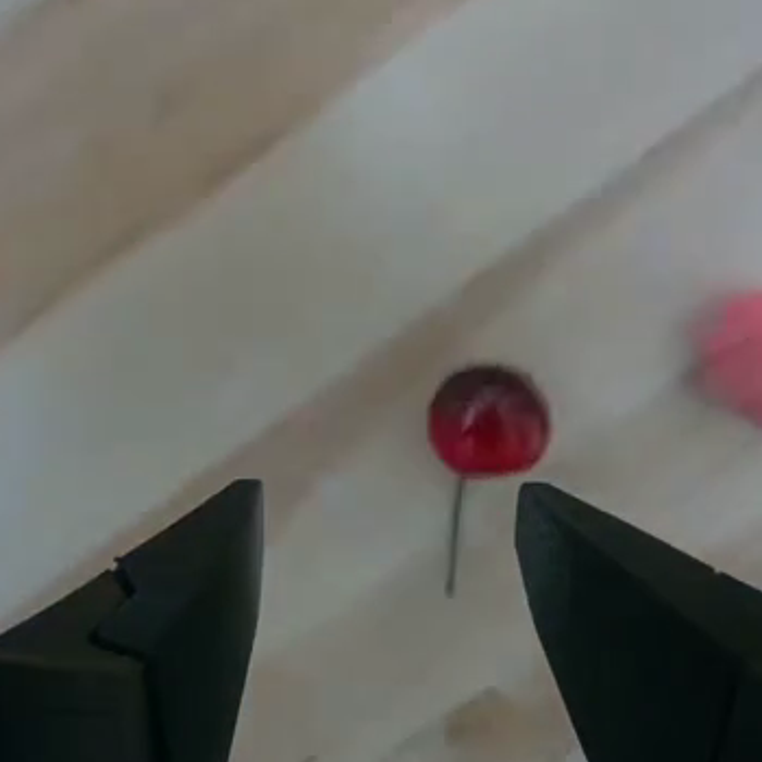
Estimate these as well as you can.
the small red cherry at column 488, row 412 lateral side relative to the gripper: right
fingers to the small red cherry at column 488, row 412 forward along the approach axis (mm): 65
